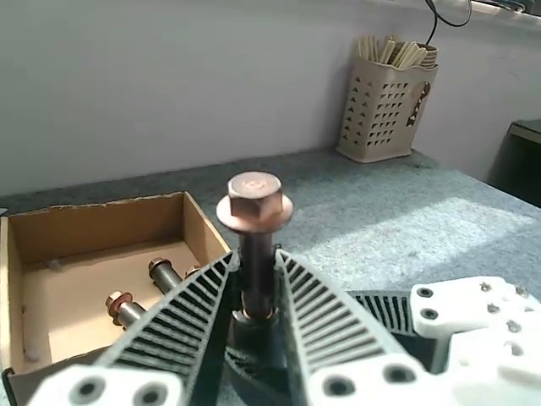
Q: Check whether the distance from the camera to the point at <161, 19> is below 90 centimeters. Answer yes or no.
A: Yes.
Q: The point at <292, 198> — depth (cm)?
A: Approx. 50.4 centimeters.
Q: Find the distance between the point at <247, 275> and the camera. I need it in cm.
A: Approx. 12.1 centimeters.
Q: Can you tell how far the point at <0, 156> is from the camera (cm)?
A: Approx. 39.6 centimeters.
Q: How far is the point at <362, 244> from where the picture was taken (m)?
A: Approx. 0.429 meters.
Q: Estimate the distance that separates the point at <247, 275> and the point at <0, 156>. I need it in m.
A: Approx. 0.394 meters.
